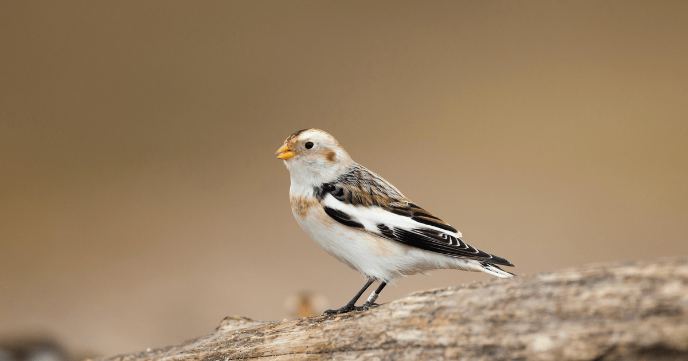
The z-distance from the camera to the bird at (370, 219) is 310 mm.
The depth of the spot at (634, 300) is 209 mm.
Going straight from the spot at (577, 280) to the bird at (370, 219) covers 120 mm.
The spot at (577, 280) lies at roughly 225 mm from the camera.
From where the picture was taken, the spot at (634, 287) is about 211 mm away.
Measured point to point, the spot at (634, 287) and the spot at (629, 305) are 7 mm apart.
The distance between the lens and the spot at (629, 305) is 209 mm.
